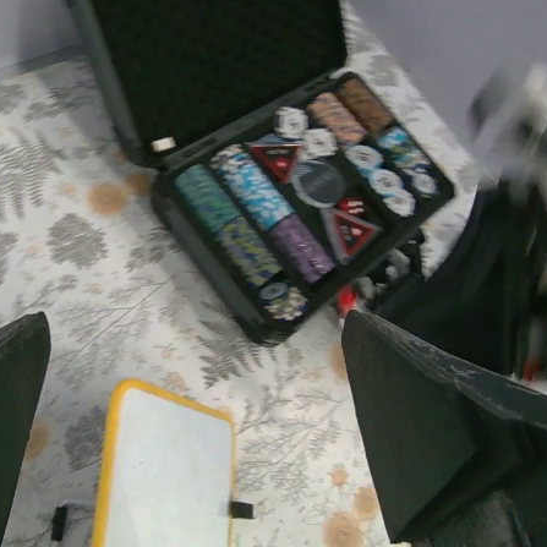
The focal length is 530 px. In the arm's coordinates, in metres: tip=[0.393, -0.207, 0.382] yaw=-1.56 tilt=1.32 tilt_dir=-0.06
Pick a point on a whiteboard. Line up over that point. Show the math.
Whiteboard: pixel (168, 449)
Going straight down, the gripper lands at: (112, 415)
Offset right in the picture ~ 0.046 m
Offset up in the picture ~ -0.013 m
Picture right, in the arm's axes = (cos(yaw), sin(yaw)) = (cos(-1.56), sin(-1.56)) = (0.011, -1.000)
Picture up, in the arm's axes = (-sin(yaw), cos(yaw)) = (1.000, 0.011)
Move = offset right * picture right + offset up * picture up = 0.046 * (0.011, -1.000) + (-0.013) * (1.000, 0.011) = (-0.012, -0.046) m
Goal = tip + move = (0.393, -0.207) + (-0.012, -0.046) = (0.381, -0.253) m
Distance to move = sqrt((-0.012)**2 + (-0.046)**2) = 0.048 m
Lined up before the move (within 0.02 m)? 0.048 >= 0.02, so no
